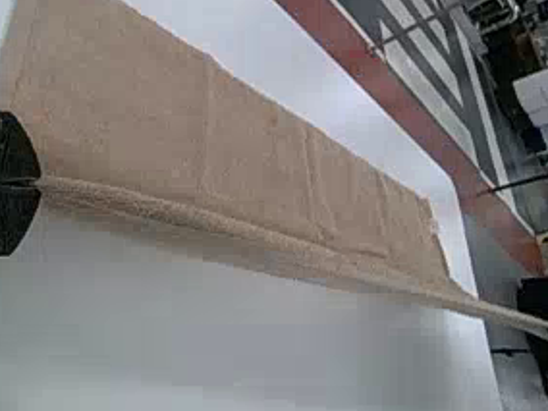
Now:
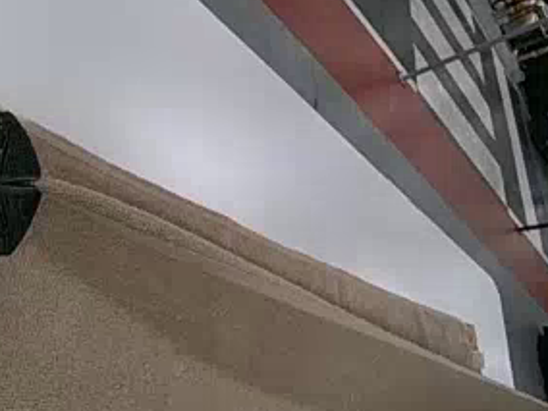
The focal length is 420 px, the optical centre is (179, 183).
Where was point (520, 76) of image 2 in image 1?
[483, 48]
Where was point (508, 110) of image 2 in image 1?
[473, 77]
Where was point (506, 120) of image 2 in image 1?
[472, 87]
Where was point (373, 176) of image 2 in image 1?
[333, 68]
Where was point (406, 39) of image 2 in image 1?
[371, 14]
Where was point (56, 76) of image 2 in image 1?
out of view
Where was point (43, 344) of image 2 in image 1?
[90, 98]
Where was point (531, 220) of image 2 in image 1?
[503, 181]
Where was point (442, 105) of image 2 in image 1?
[408, 72]
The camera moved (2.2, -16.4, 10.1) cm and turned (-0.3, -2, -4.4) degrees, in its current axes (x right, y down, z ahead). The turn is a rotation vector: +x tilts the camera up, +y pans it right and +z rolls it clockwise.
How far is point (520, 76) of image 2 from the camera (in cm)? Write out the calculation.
In image 1: (483, 48)
Lens distortion: small
Corrected for the turn = (483, 48) rotated by (0.3, 2, 4.4) degrees = (516, 67)
Parallax in y = 67 − 76 = -9 px, too small to triangulate
Estimated depth ≈ 711.9 cm
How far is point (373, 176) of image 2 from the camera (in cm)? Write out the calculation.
In image 1: (333, 68)
Lens distortion: small
Corrected for the turn = (333, 68) rotated by (0.3, 2, 4.4) degrees = (359, 77)
Parallax in y = 77 − 176 = -99 px
Pixels from centre = 77 − 183 = -106 px
Depth = (focal length × move down − pixels from centre × move ahead) ÷ parallax = (420 × (-16.4) − (-106) × 10.1) ÷ (-99) = (-6888 − (-1070.6)) ÷ (-99) = -5817.4 ÷ (-99) = 58.8 cm
